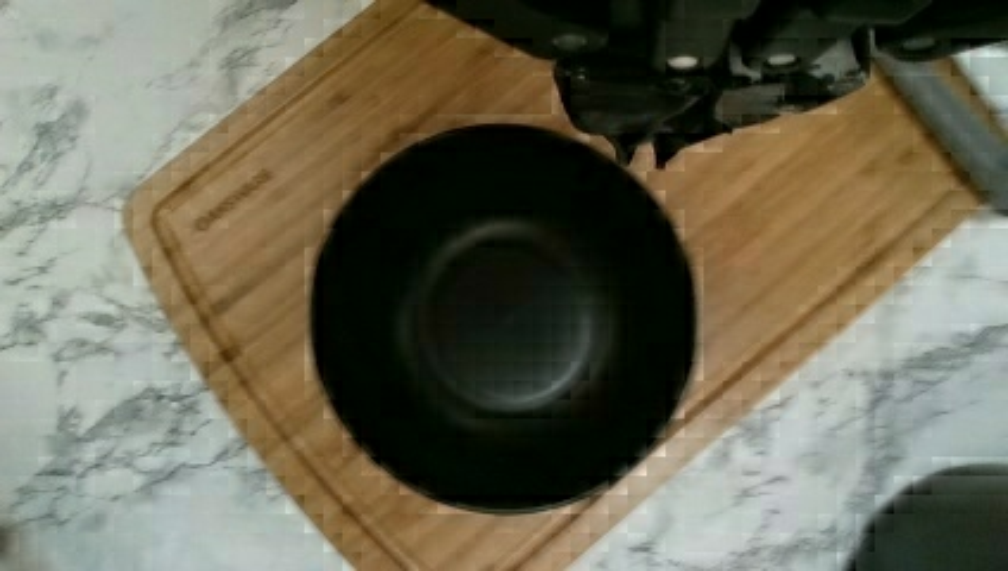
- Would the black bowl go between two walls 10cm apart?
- No.
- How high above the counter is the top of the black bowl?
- Approx. 8.1cm.
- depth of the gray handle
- Approx. 37.7cm.
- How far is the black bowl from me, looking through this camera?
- Approx. 37.5cm.
